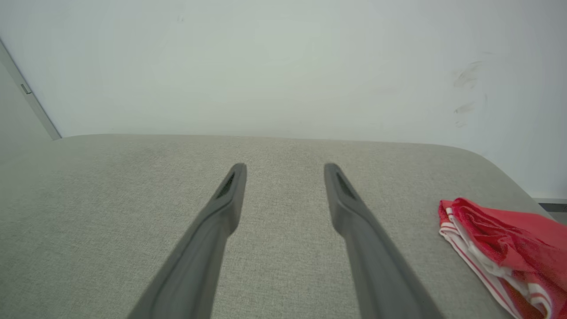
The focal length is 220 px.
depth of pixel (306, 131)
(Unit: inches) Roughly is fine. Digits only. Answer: 26
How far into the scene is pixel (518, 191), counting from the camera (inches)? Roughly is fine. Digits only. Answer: 13
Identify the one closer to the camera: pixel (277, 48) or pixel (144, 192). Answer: pixel (144, 192)
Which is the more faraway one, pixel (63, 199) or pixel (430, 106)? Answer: pixel (430, 106)
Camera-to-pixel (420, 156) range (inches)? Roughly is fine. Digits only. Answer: 17
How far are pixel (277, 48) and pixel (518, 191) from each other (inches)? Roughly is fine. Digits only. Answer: 22
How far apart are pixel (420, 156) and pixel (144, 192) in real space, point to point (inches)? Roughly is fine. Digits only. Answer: 20
